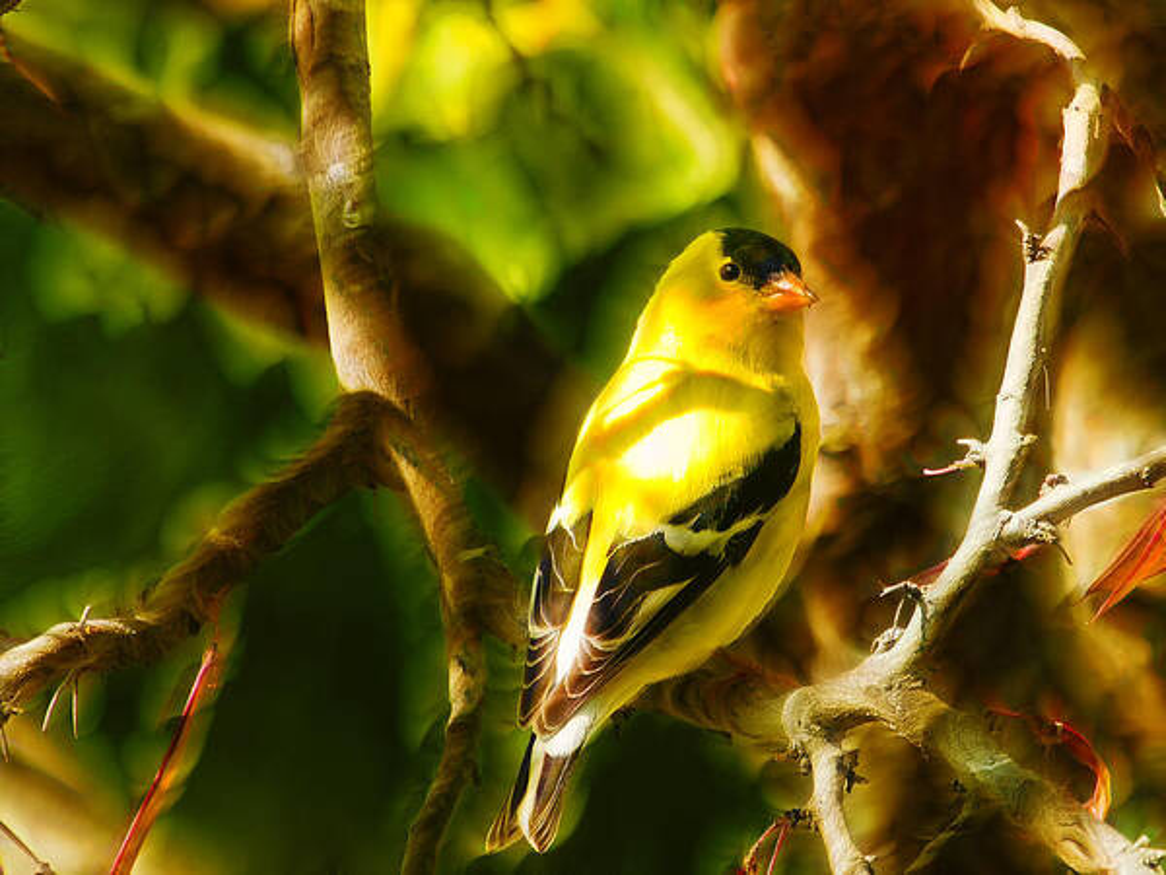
**Question:** Work out how far the goldfinch is from the camera's viewpoint. Answer in centimeters. A rough figure will do.
**Answer:** 40 centimeters

**Question:** What's the overall length of the goldfinch, in centimeters? A rough figure will do.
**Answer:** 12 centimeters

**Question:** Would the goldfinch make it through a 8.3 centimeters-wide passage? True or false?
**Answer:** True

